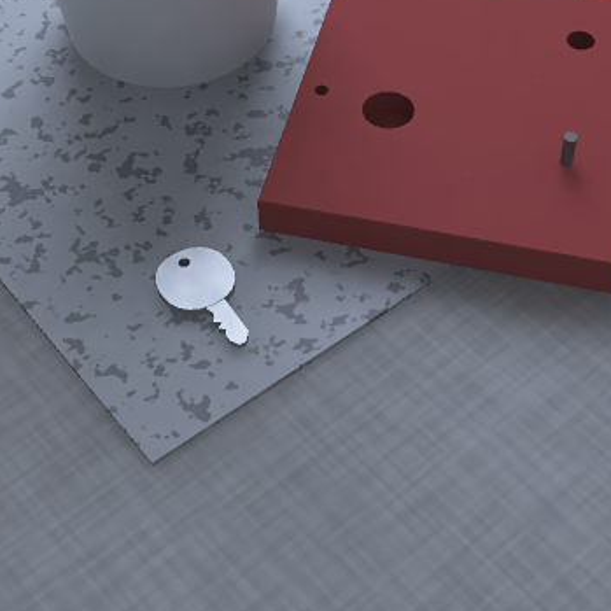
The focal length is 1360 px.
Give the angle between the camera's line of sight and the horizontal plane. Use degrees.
53 degrees
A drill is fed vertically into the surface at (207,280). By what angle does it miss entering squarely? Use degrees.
0 degrees
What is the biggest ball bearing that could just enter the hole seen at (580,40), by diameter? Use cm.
1.0 centimetres
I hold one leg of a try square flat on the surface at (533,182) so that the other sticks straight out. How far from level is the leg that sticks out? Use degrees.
90 degrees
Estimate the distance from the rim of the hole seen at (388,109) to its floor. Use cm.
1.0 centimetres
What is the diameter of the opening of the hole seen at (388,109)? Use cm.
1.8 centimetres
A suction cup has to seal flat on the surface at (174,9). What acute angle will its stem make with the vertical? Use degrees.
85 degrees
